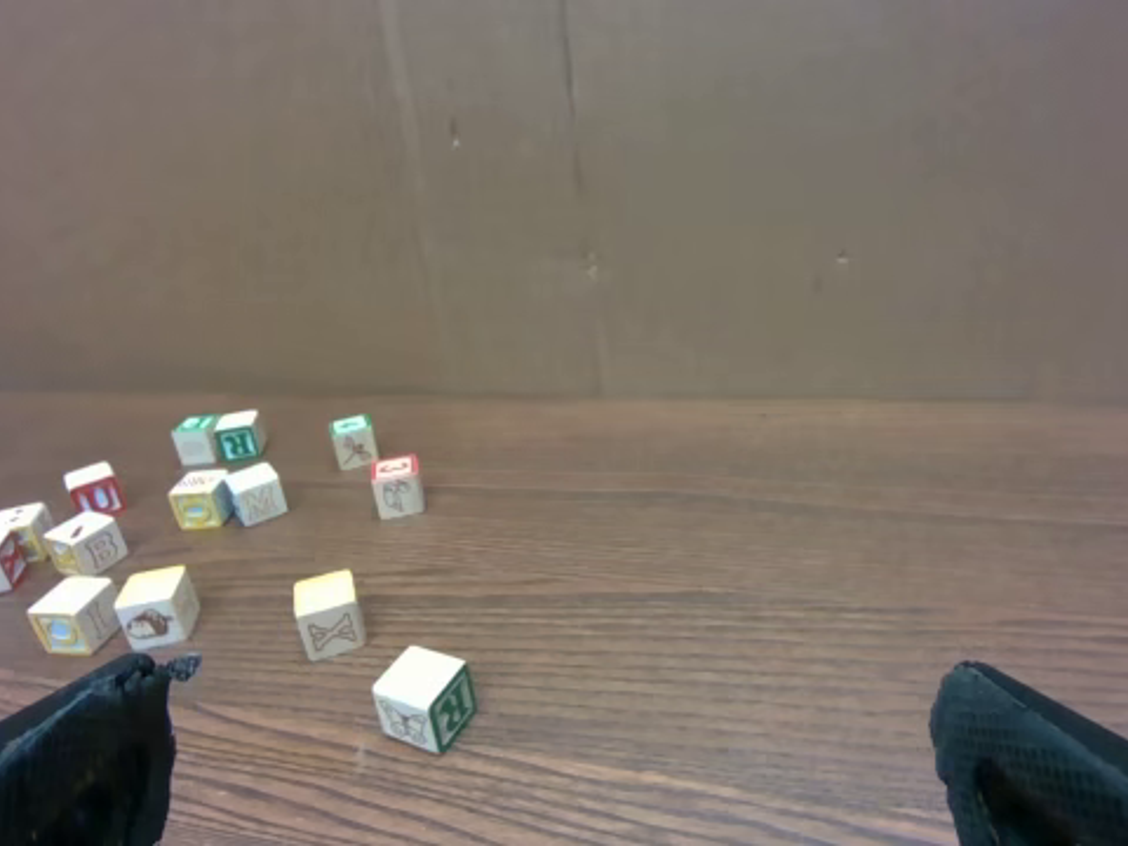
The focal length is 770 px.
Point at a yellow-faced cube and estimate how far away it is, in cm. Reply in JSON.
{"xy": [198, 494], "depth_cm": 51.1}
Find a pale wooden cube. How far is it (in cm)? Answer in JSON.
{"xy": [424, 689], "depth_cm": 31.9}
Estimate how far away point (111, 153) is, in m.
0.72
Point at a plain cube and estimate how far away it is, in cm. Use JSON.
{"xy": [330, 621], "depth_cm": 38.0}
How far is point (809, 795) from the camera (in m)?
0.29
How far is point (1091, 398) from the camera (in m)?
0.55
